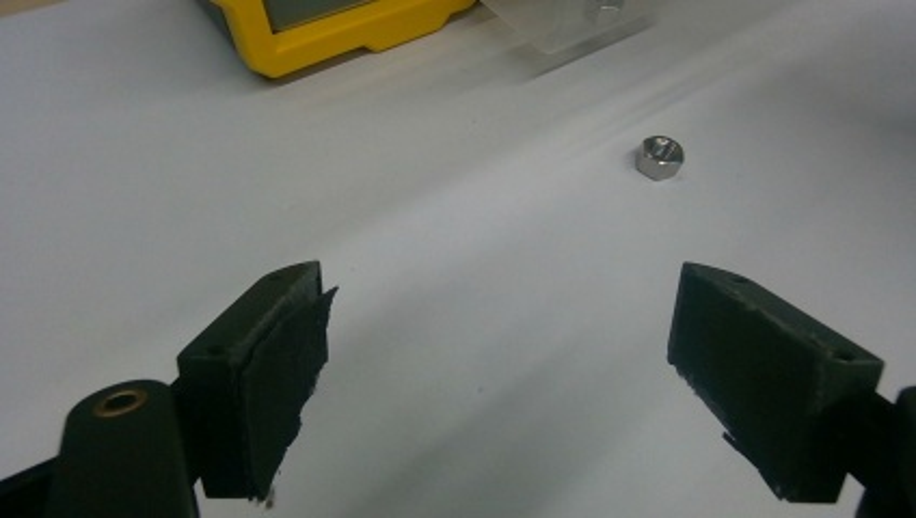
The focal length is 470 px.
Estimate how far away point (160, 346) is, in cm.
19.6
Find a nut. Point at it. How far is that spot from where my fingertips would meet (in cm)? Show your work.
Where the fingertips would meet: at (498, 290), depth ≈ 11.4 cm
Nut: at (659, 156), depth ≈ 24.9 cm
Ahead = object depth - fingertip depth = 24.9 - 11.4 = 13.5 cm
Right of the fingertips ≈ 9.8 cm
Down from the fingertips ≈ -6.2 cm
Distance = √(ahead² + right² + down²) = √(13.5² + 9.8² + (-6.2)²) = 17.8 cm
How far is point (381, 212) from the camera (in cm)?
23.7
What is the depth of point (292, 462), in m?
0.175
